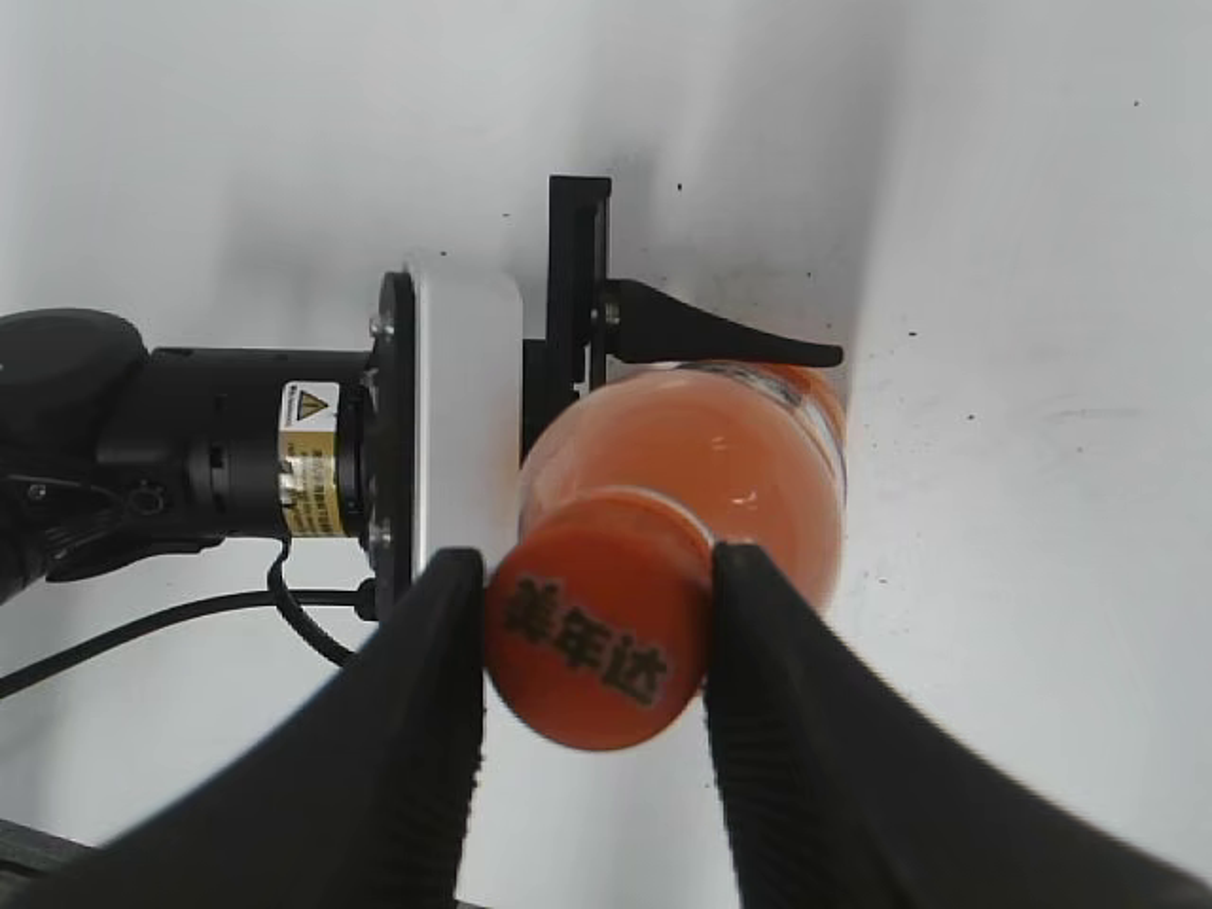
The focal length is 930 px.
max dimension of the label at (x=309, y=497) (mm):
44
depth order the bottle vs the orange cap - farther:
bottle
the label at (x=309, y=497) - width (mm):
15
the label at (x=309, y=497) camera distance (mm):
255
